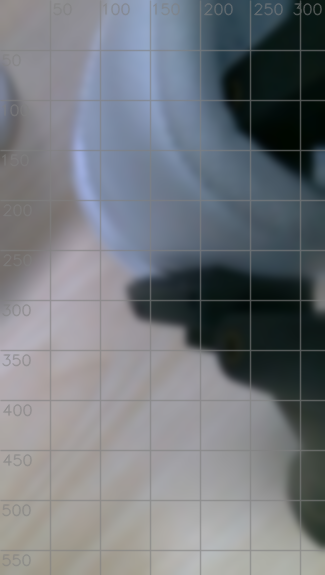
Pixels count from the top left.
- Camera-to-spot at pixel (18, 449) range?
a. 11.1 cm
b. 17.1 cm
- b
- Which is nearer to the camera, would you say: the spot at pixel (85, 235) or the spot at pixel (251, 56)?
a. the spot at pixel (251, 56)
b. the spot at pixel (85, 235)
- a
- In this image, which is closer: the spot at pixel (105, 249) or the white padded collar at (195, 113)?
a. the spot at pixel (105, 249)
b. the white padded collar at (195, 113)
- b
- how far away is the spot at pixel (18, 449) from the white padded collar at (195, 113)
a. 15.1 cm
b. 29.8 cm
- a
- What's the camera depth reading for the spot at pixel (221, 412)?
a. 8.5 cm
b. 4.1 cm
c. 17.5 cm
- c
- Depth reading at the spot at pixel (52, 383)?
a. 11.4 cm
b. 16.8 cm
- b
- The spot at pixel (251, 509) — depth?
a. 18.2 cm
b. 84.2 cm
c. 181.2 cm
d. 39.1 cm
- a
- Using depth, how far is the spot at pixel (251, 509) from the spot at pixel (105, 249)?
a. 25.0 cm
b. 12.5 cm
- b
